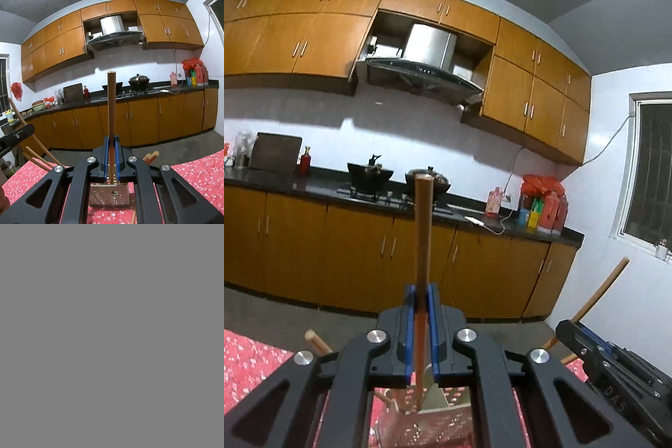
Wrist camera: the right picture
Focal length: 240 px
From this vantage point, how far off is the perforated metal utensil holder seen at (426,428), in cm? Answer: 19.2 centimetres.
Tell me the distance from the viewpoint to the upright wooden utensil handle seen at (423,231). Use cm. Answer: 9.5 centimetres.
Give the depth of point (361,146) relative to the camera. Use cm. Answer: 166.4 centimetres.
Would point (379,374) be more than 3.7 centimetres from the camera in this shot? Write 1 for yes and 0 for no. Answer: 1
